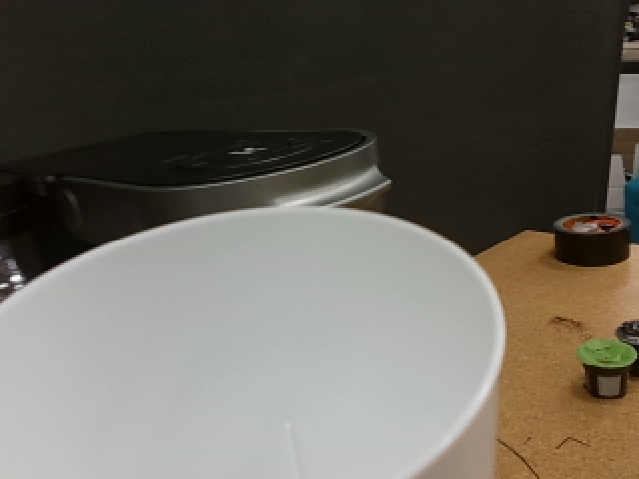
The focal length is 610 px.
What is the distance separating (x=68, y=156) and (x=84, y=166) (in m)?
0.075

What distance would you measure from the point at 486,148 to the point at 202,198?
2.383ft

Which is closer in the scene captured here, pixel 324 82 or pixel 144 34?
pixel 144 34

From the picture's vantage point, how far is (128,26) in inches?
21.44

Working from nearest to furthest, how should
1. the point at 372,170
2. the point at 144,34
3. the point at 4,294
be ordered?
1. the point at 372,170
2. the point at 4,294
3. the point at 144,34

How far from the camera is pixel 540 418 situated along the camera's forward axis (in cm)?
55.5

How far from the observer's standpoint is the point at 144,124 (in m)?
0.578

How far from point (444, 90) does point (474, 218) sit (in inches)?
8.63

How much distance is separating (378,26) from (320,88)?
4.13 inches

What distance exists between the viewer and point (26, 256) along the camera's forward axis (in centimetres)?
33.6

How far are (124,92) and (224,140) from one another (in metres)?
0.269

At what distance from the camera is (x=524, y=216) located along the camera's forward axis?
39.92 inches

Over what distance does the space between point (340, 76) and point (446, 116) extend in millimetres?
199

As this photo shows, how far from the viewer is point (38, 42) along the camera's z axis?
508 mm

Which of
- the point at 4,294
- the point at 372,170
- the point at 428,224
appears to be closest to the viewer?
the point at 372,170

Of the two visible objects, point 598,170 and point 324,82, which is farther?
point 598,170

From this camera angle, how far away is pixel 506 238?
3.287 feet

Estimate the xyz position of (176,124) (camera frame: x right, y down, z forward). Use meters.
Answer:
(-0.148, -0.110, 0.593)

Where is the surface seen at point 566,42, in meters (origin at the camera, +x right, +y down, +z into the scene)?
(0.363, -0.301, 0.946)

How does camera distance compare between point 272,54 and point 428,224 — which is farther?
point 428,224

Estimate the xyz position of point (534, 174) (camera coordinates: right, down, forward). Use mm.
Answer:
(332, -104, 995)

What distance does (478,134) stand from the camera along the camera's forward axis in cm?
87.0

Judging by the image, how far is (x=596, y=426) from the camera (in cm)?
53.3
